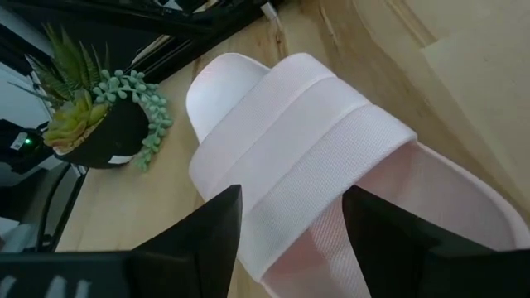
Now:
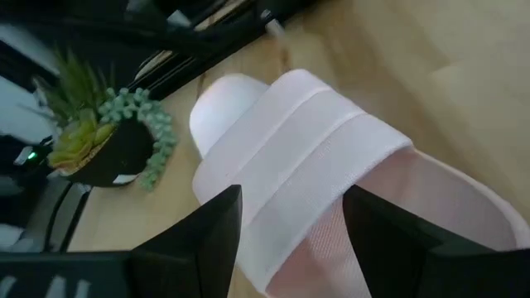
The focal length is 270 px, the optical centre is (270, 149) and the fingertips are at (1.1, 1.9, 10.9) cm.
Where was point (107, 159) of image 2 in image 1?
[101, 139]
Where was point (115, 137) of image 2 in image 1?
[110, 118]
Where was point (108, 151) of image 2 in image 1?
[103, 132]
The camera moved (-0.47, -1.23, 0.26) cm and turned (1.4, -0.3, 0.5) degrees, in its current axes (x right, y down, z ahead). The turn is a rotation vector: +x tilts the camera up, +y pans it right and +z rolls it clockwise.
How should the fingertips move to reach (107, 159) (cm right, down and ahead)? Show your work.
Match in image 1: (101, 139)
Lens distortion: small
Corrected for the turn = (101, 139) rotated by (-1.4, 0.3, -0.5) degrees = (103, 147)
Parallax in y = 147 - 159 = -12 px
Pixels from centre = 147 - 149 = -2 px
Depth = (focal length * move down - pixels from centre * move ahead) / parallax = (270 * (-1.23) - (-2) * 0.26) / (-12) = (-332.1 - (-0.52)) / (-12) = -331.58 / (-12) = 27.6 cm
Right of the camera ≈ -16.9 cm
Down from the camera ≈ 1.0 cm
Offset = (right, down, depth) - fingertips = (-16.9, 1.0, 27.6) - (1.1, 1.9, 10.9) = (-18.0, -0.9, 16.7) cm
If I closed now, would that point be between the fingertips? no
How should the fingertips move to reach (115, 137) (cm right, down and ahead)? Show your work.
Match in image 1: (110, 118)
Lens distortion: small, but the shift is too small to rely on once the turn is undone
Depth by eye ≈ 27.1 cm
Right of the camera ≈ -15.8 cm
Down from the camera ≈ -1.2 cm
Offset = (right, down, depth) - fingertips = (-15.8, -1.2, 27.1) - (1.1, 1.9, 10.9) = (-16.9, -3.1, 16.2) cm
If I closed now, would that point be between the fingertips? no
